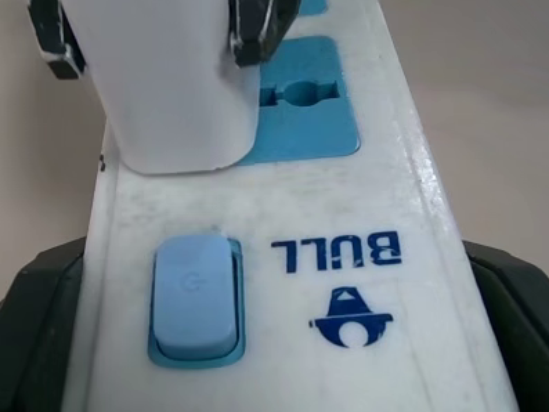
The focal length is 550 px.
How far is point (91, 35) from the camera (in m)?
0.07
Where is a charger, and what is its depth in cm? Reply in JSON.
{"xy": [148, 32], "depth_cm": 7.1}
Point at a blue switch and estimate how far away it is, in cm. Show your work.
Pixel: (192, 295)
Endpoints: (196, 234), (196, 367)
Apparent span = 367 - 234 = 133 px
Actual span ≈ 1.9 cm
Distance from the camera = focal length · actual span / apparent span = 550 · 1.9 / 133 = 7.9 cm
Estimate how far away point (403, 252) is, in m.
0.08
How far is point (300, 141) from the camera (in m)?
0.09
